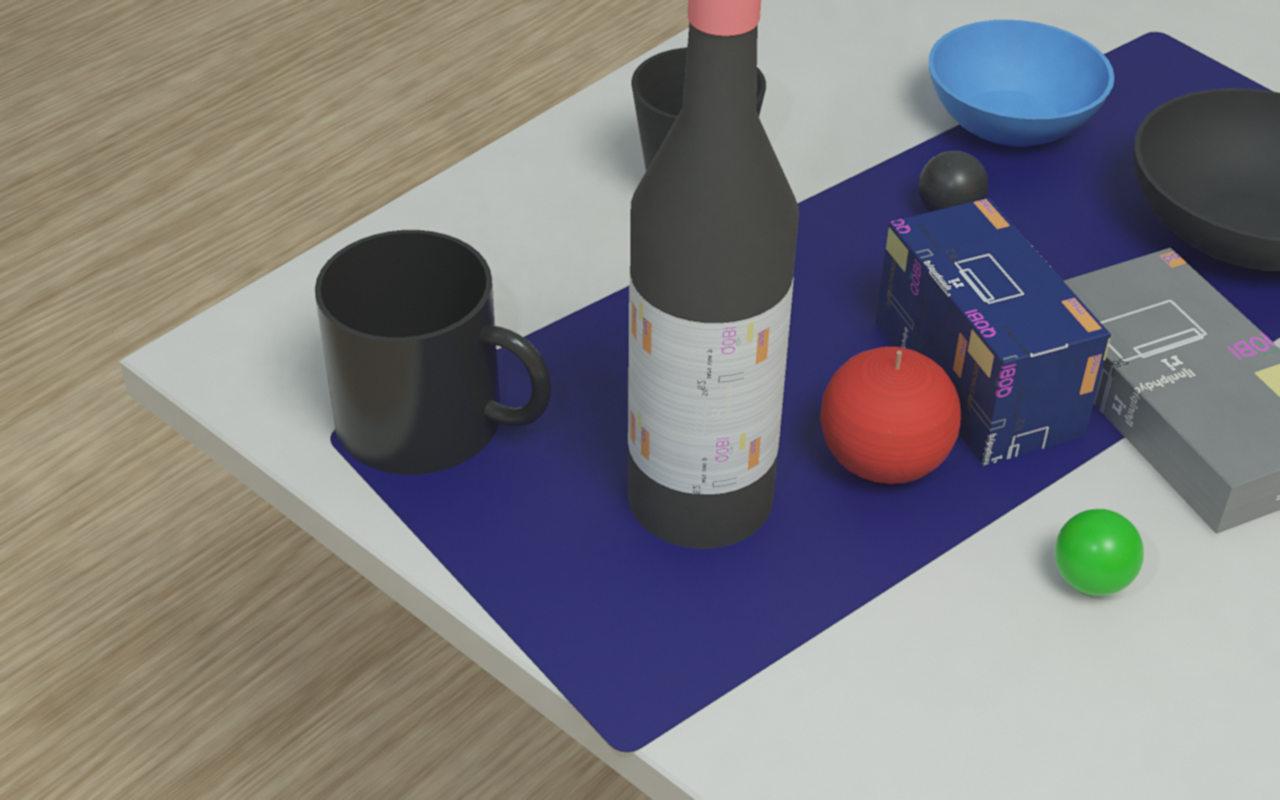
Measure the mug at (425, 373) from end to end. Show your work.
Actual span ≈ 12.9 cm
Opposite edges: (351, 244), (473, 456)
Apparent span = √((473 - 351)² + (456 - 244)²) = 245 px
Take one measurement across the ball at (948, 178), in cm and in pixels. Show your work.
Actual span ≈ 4.1 cm
Opposite edges: (918, 186), (984, 170)
Apparent span = √((984 - 918)² + (186 - 170)²) = 68 px
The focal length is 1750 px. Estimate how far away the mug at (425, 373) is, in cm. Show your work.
Depth = focal length · actual span / apparent span = 1750 · 12.9 / 245 = 92.1 cm
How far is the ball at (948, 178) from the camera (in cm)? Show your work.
Depth = focal length · actual span / apparent span = 1750 · 4.1 / 68 = 105.5 cm
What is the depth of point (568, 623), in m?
0.849
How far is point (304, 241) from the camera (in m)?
2.218
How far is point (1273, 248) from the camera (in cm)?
100.0
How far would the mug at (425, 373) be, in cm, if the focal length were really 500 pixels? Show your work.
Depth = focal length · actual span / apparent span = 500 · 12.9 / 245 = 26.3 cm
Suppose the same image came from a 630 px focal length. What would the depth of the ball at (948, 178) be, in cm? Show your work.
Depth = focal length · actual span / apparent span = 630 · 4.1 / 68 = 38.0 cm
